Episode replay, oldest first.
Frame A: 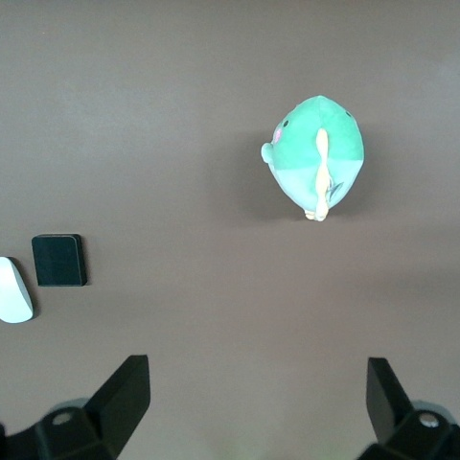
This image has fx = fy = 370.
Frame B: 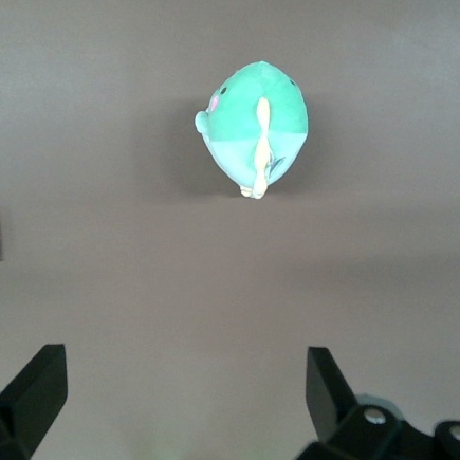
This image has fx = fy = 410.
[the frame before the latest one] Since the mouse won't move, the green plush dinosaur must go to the left in the image to meet it.
